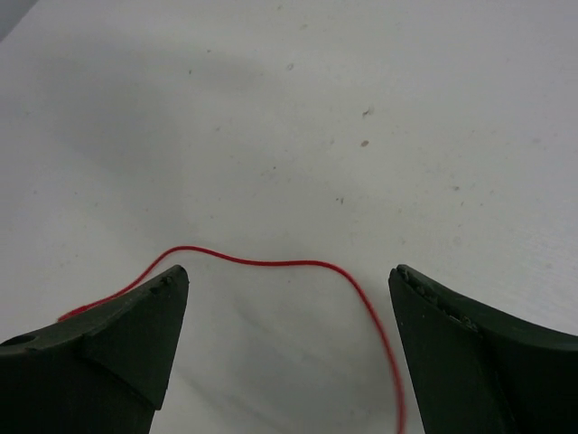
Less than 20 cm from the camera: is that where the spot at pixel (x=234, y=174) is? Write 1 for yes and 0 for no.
0
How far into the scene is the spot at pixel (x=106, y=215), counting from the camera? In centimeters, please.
30.0 cm
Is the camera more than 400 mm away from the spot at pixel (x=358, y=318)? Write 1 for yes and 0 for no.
0
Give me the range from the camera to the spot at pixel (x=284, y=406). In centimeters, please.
20.0 cm
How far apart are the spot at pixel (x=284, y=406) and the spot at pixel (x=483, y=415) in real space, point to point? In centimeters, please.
14.5 cm
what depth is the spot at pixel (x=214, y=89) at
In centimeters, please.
32.0 cm
